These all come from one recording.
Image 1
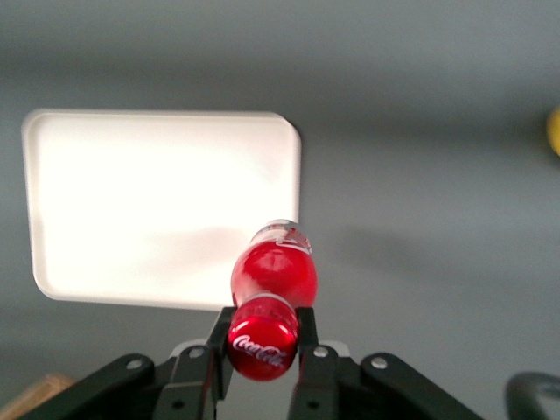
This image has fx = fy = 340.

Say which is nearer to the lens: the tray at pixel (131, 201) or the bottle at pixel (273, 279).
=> the bottle
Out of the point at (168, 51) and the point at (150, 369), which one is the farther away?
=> the point at (168, 51)
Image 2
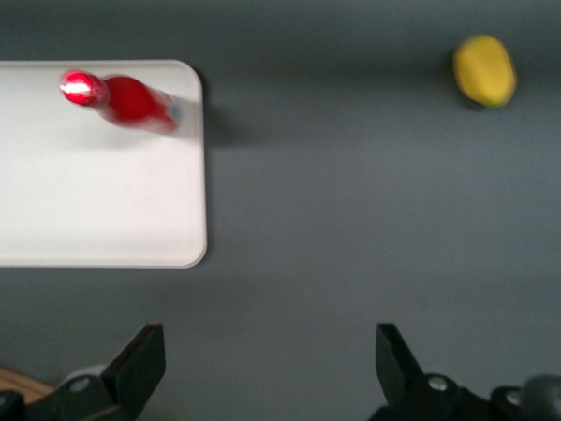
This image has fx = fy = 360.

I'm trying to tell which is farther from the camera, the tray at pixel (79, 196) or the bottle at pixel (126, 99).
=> the tray
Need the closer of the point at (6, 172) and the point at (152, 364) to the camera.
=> the point at (152, 364)
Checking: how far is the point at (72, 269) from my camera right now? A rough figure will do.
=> 499 mm
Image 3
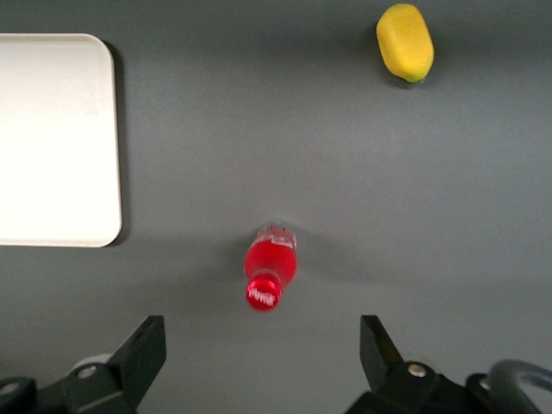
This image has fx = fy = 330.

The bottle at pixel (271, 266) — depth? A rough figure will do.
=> 282 mm
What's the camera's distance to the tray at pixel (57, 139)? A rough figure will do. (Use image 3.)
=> 421 mm
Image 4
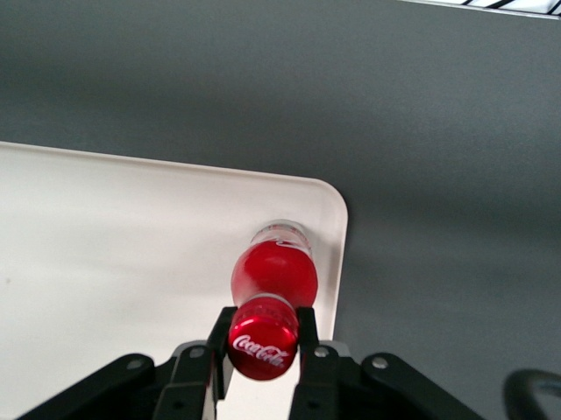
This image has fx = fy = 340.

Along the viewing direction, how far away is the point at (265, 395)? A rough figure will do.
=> 315 mm
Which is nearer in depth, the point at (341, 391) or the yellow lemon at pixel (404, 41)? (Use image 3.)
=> the yellow lemon at pixel (404, 41)
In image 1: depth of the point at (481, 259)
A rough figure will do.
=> 449 mm
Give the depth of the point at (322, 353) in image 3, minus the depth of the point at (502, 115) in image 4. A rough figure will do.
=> 124 mm
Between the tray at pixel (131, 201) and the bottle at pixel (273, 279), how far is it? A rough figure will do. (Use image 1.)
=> 371 mm
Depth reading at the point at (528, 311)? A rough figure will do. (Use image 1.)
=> 452 mm
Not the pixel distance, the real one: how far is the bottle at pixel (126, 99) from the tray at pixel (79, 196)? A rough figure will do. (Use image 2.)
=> 211 mm
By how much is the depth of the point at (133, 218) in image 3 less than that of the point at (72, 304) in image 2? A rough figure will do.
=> 76 mm
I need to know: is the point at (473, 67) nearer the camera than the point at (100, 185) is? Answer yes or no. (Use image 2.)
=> yes
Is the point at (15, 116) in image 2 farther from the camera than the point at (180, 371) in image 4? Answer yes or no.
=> yes
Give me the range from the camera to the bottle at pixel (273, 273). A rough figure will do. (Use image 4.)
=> 164 mm
